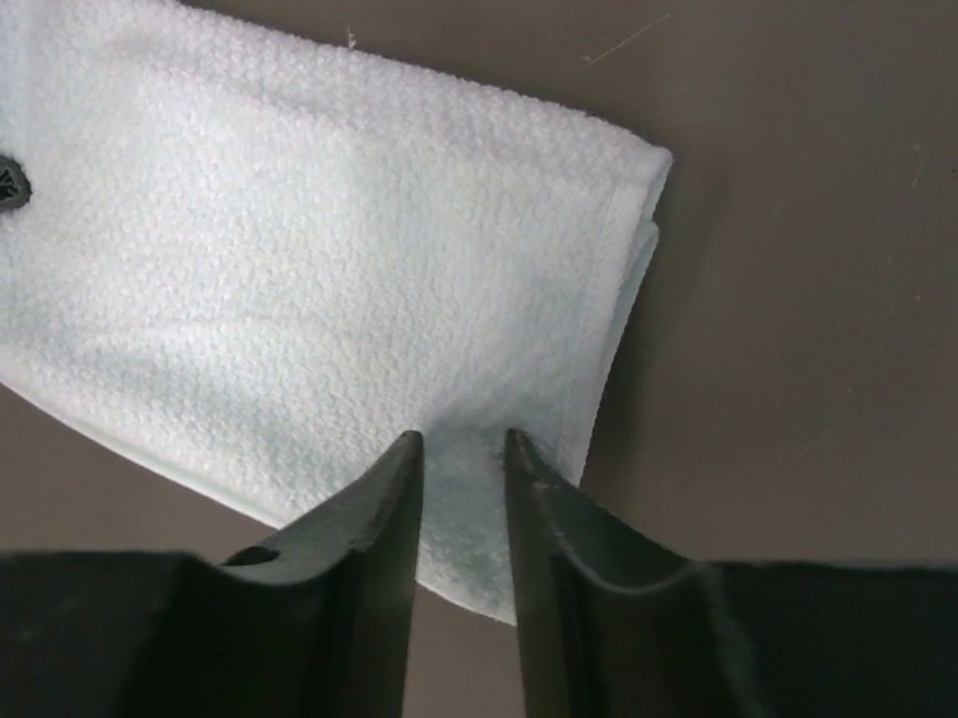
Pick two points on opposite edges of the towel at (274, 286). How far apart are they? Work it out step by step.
True span: about 13.2 cm
Edge pixels: (208, 495), (350, 52)
Span in pixels = sqrt((350 - 208)^2 + (495 - 52)^2) = 465 px
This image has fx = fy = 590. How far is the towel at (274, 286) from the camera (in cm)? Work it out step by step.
Distance from the camera = focal length * true span / span in pixels = 590 * 13.2 / 465 = 16.7 cm
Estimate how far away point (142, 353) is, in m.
0.178
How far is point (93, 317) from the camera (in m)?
0.183
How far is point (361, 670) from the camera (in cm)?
6.5
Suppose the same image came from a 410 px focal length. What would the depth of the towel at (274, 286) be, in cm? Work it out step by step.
Distance from the camera = focal length * true span / span in pixels = 410 * 13.2 / 465 = 11.6 cm
